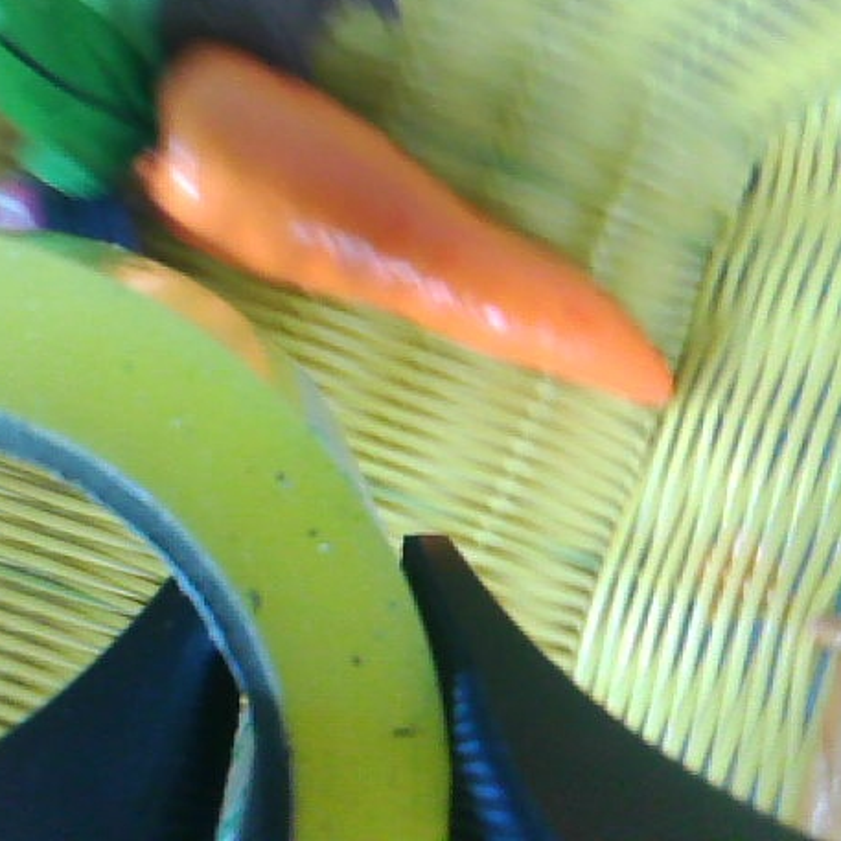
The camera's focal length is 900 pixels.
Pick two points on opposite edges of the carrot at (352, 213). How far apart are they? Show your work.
True size ≈ 13.6 cm
Edges: (160, 121), (666, 365)
Apparent size = √((666 − 160)² + (365 − 121)²) = 562 px
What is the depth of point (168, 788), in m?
0.064
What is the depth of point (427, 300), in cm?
21.2
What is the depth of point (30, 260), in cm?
7.5
